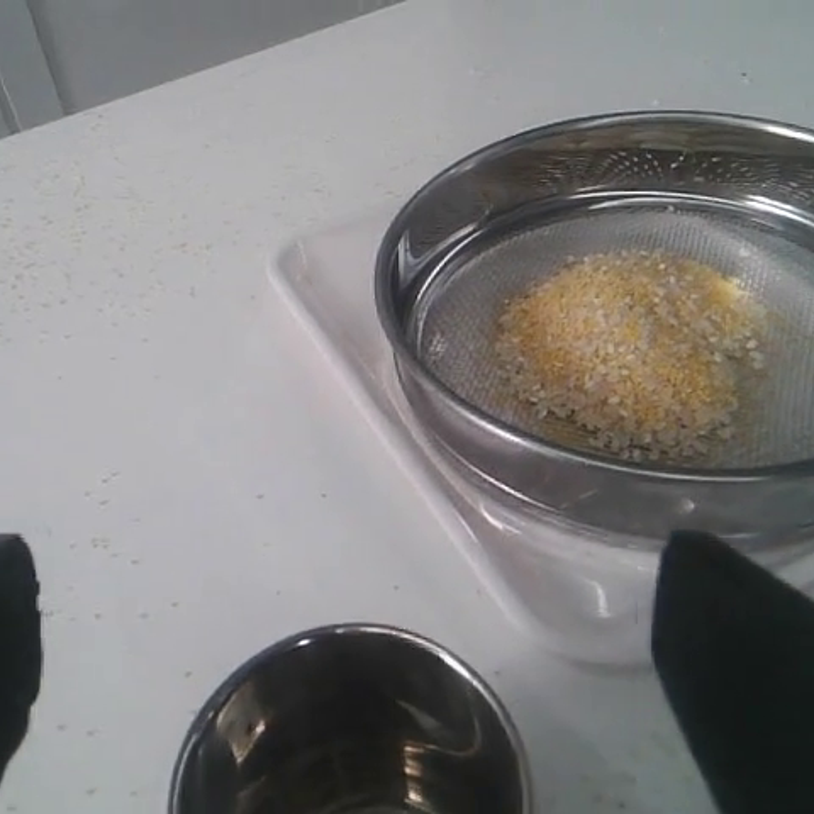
Q: At which pixel can you see the white tray, and how far away, in centimeters? If it isn't there, say "null".
A: [356, 323], 37.4 cm
Q: Locate the sieve with one point. If it isn't there, say "null".
A: [609, 482]
Q: if the hand moves 12 cm straight ahead, does it still fall short of the grains at [626, 348]
(yes/no)
If it isn't there, say "null".
A: yes
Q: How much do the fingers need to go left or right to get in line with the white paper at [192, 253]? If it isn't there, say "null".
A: null
